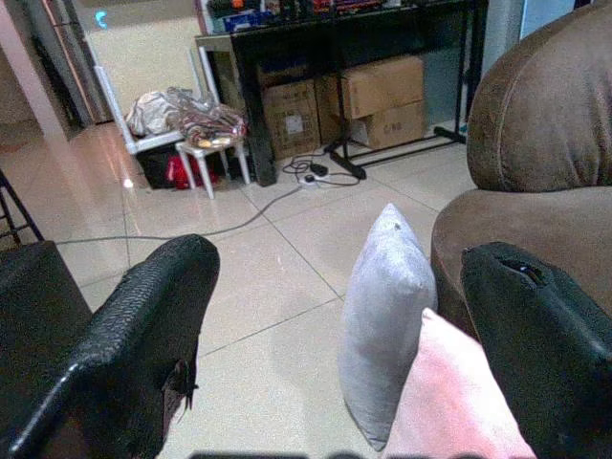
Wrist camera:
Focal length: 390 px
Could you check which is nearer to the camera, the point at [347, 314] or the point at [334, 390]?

point at [347, 314]

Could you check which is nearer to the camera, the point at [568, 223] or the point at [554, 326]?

point at [554, 326]

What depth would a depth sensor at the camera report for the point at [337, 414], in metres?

0.828

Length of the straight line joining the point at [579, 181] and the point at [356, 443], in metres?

0.673

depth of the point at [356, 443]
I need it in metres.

0.768

